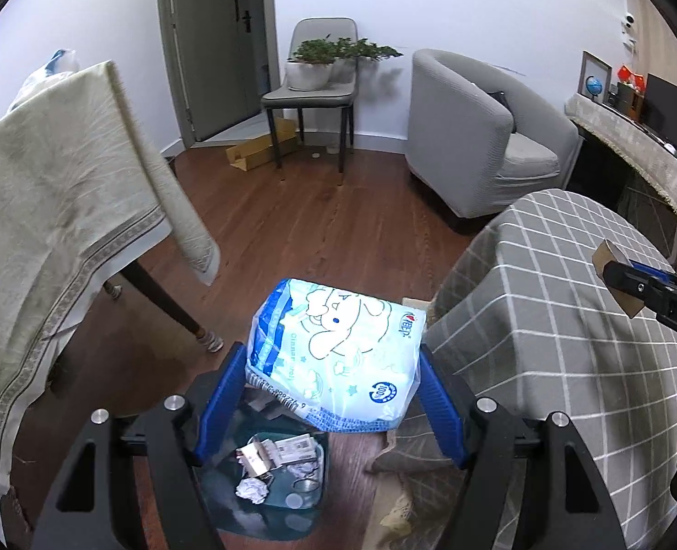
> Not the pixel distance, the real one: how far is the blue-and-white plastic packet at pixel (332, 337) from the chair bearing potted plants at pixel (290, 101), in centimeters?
120.3 cm.
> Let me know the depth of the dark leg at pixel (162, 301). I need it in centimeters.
52.1 cm.
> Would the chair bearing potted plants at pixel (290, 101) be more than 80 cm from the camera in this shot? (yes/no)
Yes.
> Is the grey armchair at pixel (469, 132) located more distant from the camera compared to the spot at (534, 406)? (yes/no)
Yes.
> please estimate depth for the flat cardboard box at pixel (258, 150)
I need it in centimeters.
147.9 cm.
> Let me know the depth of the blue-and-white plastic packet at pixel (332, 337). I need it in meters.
0.113 m.
